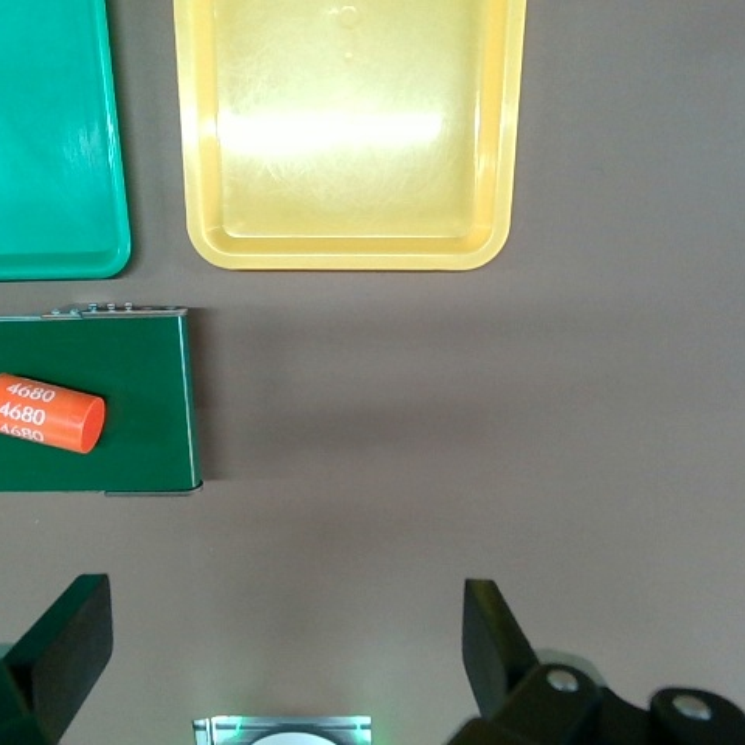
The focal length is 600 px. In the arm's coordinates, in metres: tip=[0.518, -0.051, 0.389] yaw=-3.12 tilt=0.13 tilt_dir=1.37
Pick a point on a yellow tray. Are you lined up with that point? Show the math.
Yellow tray: at (348, 128)
Where the gripper would land: (328, 337)
Offset right in the picture ≈ 0.018 m
Offset up in the picture ≈ 0.178 m
Picture right, in the arm's axes = (cos(yaw), sin(yaw)) = (cos(-3.12), sin(-3.12)) = (-1.000, -0.022)
Picture up, in the arm's axes = (-sin(yaw), cos(yaw)) = (0.022, -1.000)
Move = offset right * picture right + offset up * picture up = 0.018 * (-1.000, -0.022) + 0.178 * (0.022, -1.000) = (-0.014, -0.178) m
New position = tip + move = (0.518, -0.051) + (-0.014, -0.178) = (0.504, -0.229) m
Distance to move = sqrt((-0.014)^2 + (-0.178)^2) = 0.179 m
Lined up (within 0.02 m)? 0.179 >= 0.02, so no
